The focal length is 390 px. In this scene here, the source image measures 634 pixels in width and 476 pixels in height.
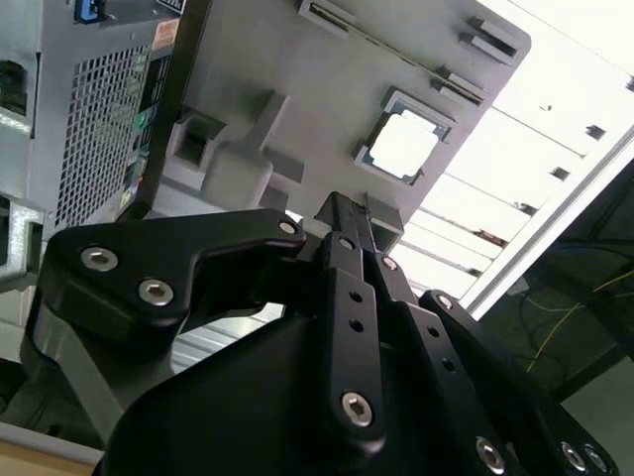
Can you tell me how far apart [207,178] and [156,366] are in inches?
5.31

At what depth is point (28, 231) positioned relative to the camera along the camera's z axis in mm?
202

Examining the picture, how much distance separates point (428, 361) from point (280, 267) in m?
0.048

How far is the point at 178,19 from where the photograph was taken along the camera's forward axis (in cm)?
26.3

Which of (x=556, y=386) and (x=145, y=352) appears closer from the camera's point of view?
(x=145, y=352)

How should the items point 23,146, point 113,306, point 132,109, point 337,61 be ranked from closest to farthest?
point 113,306
point 23,146
point 132,109
point 337,61

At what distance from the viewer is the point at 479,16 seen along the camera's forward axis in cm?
27.0

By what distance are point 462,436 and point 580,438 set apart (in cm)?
3.8

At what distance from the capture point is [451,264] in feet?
1.284

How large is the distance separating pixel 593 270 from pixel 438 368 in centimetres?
156.2

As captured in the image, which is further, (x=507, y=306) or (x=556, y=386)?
(x=556, y=386)

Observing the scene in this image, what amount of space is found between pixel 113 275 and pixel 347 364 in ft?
0.147

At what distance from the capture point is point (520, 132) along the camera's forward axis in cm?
31.8

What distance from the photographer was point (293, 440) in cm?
6.1

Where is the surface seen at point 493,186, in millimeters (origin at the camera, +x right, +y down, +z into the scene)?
(157, -43, 344)

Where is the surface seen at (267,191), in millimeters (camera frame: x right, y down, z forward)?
(-41, -38, 335)

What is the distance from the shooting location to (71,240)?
0.237 ft

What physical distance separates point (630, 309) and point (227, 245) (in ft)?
5.945

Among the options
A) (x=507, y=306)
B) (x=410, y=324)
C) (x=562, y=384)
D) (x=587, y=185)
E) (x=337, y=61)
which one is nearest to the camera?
(x=410, y=324)

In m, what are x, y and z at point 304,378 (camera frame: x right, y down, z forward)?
(-0.002, 0.027, 0.073)

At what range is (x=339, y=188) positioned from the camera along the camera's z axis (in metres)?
0.343

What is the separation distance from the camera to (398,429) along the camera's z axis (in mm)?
70

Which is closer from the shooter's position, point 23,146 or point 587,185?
point 23,146
